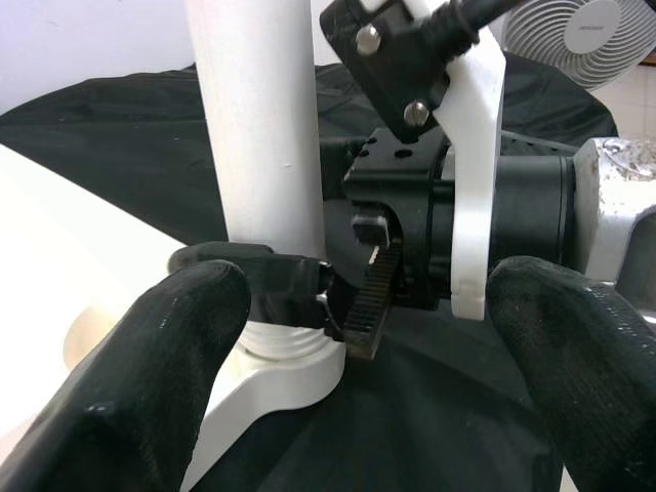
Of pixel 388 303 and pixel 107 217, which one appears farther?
pixel 107 217

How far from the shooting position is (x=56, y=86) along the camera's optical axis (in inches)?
18.33

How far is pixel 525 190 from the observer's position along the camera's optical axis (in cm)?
12.1

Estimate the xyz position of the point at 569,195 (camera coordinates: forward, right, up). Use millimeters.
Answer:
(116, 66, 13)

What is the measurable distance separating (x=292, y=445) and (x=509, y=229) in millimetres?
124

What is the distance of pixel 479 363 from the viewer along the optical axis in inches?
7.64

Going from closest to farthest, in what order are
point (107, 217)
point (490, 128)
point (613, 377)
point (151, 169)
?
point (613, 377) → point (490, 128) → point (107, 217) → point (151, 169)

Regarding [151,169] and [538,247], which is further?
[151,169]

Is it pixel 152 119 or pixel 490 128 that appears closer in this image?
pixel 490 128

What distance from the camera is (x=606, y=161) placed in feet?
0.348

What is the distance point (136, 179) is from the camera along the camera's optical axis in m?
0.327

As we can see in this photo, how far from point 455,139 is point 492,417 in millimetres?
126

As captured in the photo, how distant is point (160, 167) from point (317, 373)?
0.793 feet

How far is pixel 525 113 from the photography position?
1.365 ft

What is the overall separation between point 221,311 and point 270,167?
0.068m

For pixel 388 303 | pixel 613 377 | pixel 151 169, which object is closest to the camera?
pixel 613 377

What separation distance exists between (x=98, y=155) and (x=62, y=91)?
6.03 inches

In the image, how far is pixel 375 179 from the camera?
0.128m

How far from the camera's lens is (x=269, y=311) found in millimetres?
135

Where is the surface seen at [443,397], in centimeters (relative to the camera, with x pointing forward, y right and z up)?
(18.2, 4.9, -6.7)

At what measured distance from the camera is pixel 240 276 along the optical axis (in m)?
0.098

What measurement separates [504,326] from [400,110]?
5.8 centimetres

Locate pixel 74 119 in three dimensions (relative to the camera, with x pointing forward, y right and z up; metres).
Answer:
(0.415, -0.255, 0.124)
